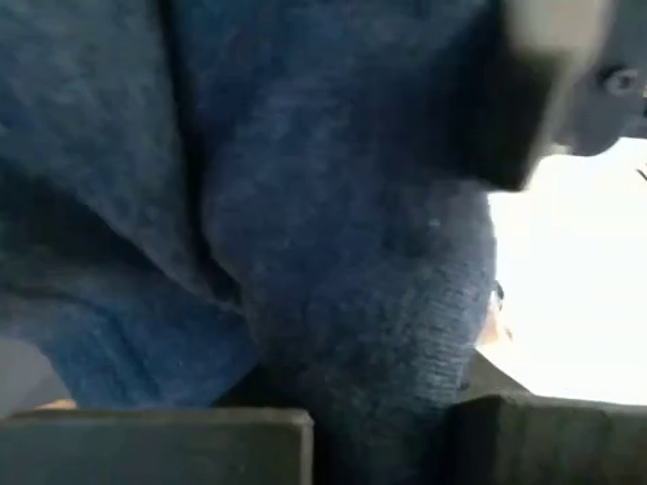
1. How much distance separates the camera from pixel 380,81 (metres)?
around 0.066 m
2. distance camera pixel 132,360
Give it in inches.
around 4.2 in
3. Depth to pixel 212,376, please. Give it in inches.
around 4.1 in
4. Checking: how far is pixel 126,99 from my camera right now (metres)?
around 0.072 m
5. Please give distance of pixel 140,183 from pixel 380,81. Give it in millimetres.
around 44 mm
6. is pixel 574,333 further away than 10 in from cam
yes
